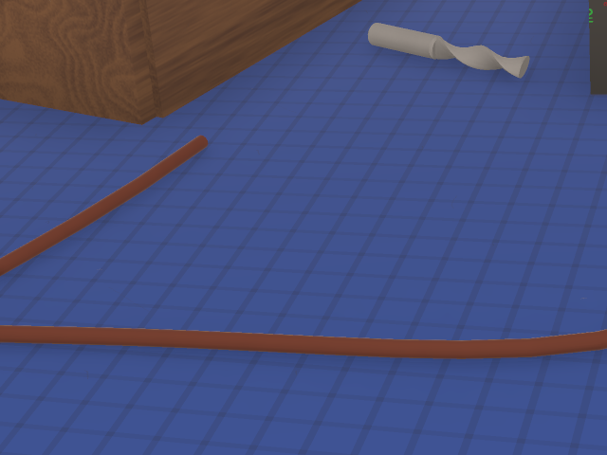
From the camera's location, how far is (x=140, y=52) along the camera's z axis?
593 millimetres

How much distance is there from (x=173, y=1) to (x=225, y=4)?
3.3 centimetres

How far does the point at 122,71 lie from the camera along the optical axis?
0.595 meters

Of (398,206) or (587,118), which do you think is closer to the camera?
(398,206)

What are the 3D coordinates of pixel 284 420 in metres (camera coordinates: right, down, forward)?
(-0.005, 0.050, 0.410)

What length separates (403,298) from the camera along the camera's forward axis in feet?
1.514

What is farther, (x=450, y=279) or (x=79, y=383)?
(x=450, y=279)

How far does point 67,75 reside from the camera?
2.011 feet

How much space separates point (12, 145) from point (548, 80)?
0.204 meters

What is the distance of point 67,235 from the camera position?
51.7cm

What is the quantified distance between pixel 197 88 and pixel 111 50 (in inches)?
1.66

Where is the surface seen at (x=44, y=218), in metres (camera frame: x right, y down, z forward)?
(-0.088, -0.003, 0.535)

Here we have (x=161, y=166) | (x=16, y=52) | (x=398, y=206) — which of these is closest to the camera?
(x=398, y=206)

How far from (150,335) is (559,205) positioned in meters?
0.143

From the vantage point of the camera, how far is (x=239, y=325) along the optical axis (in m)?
0.456

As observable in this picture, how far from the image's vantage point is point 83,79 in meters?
0.609

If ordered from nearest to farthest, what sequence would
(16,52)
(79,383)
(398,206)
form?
(79,383) → (398,206) → (16,52)

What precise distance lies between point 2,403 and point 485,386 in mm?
131

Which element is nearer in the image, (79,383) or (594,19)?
(79,383)

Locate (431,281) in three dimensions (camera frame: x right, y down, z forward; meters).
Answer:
(0.038, 0.016, 0.469)

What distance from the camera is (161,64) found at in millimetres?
599

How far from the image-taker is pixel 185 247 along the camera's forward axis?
50.5cm
